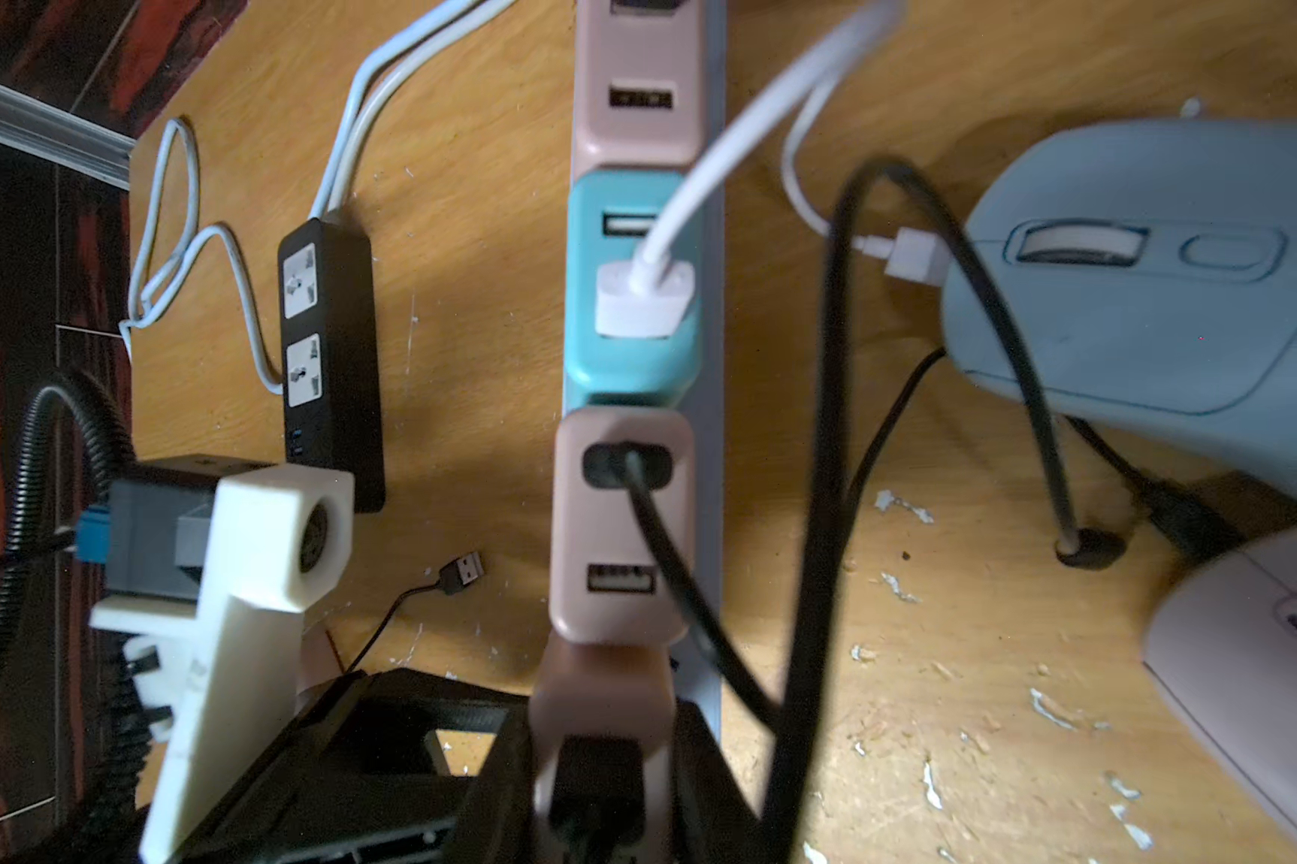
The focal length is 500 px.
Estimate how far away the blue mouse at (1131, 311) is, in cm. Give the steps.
Physical span ~ 6.2 cm
Opposite edges: (1131, 122), (1131, 429)
Apparent span = 429 - 122 = 307 px
Distance = focal length * physical span / apparent span = 500 * 6.2 / 307 = 10.1 cm
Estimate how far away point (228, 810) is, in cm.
11.7
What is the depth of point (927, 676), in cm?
15.1
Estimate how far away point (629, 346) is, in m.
0.09
